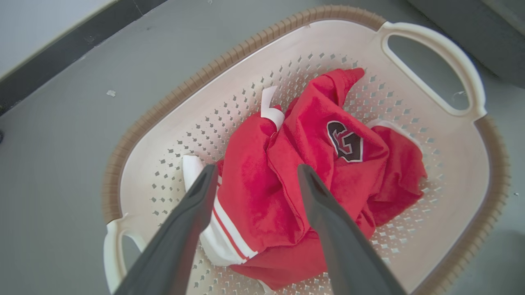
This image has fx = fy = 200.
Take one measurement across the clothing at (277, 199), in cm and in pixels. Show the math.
Real span ≈ 24.6 cm
Edge pixels: (206, 253), (383, 121)
Apparent span = √((383 − 206)² + (253 − 121)²) = 221 px
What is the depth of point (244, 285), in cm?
21.2
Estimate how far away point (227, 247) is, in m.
0.182
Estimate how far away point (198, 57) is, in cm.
36.5
